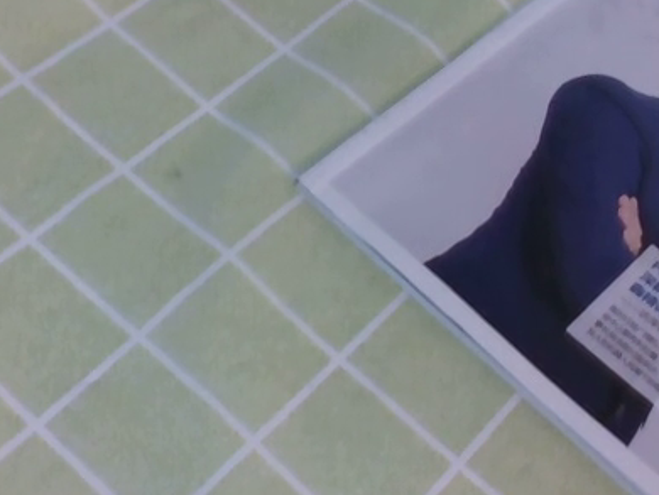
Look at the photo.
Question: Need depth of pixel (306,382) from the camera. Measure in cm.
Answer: about 30.4 centimetres

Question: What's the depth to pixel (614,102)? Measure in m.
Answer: about 0.378 metres

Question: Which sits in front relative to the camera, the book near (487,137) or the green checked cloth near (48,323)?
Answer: the green checked cloth

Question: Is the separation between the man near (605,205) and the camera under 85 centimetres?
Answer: yes

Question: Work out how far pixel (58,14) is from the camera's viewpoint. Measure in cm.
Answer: about 35.3 centimetres

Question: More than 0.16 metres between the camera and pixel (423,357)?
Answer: yes

